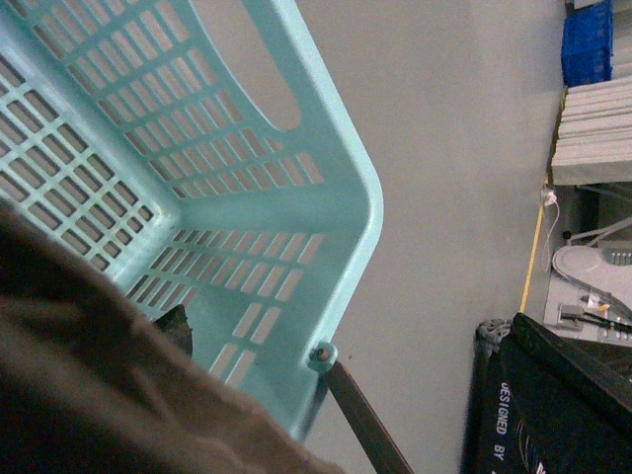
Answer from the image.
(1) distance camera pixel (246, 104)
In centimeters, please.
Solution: 24.4 cm.
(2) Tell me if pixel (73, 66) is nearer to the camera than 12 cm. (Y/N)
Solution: N.
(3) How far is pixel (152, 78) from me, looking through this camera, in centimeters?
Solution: 26.0 cm.
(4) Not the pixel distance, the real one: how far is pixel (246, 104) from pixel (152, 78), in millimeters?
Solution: 71 mm.
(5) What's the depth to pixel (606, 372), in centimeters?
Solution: 7.4 cm.
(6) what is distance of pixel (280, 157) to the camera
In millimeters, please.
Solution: 258 mm.
